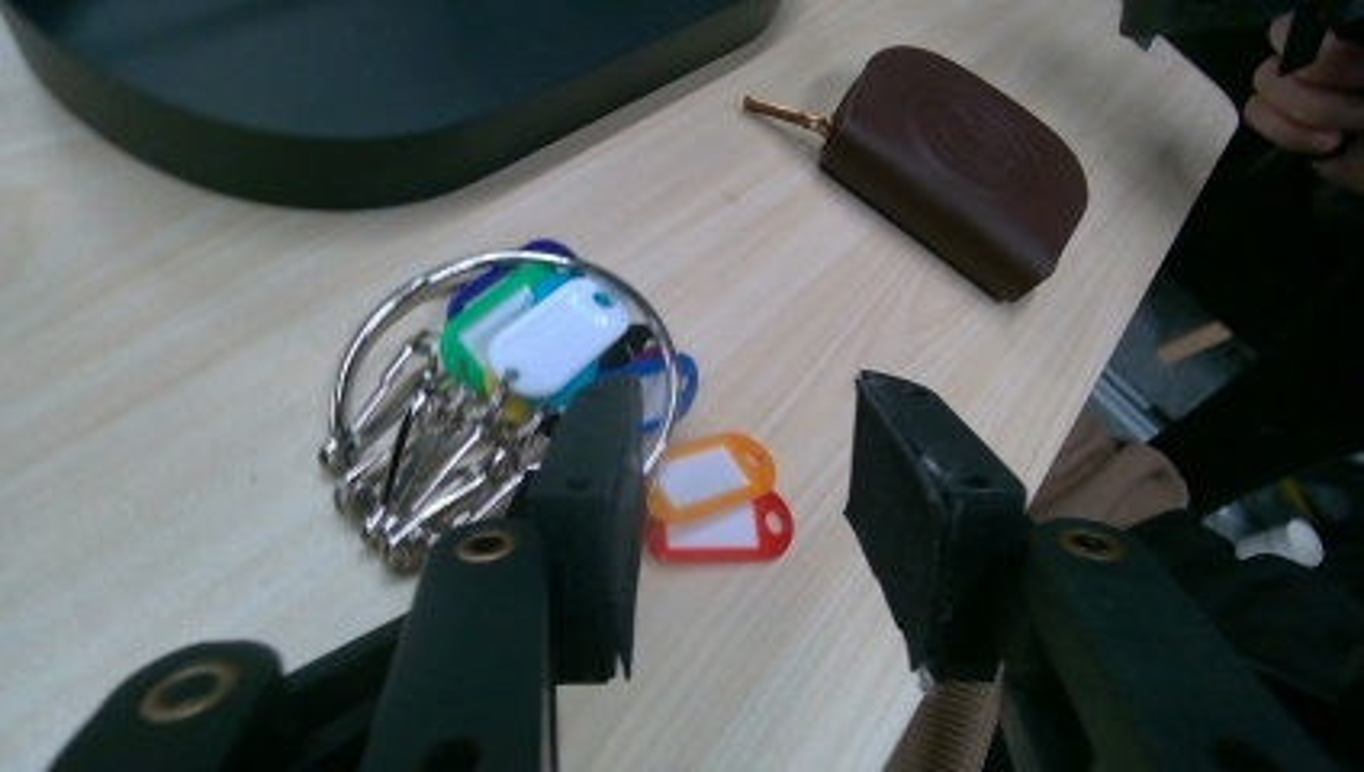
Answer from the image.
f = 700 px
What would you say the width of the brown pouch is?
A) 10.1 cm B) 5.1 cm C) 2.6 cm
A)
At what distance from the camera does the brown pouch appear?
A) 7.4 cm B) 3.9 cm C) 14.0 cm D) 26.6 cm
D)
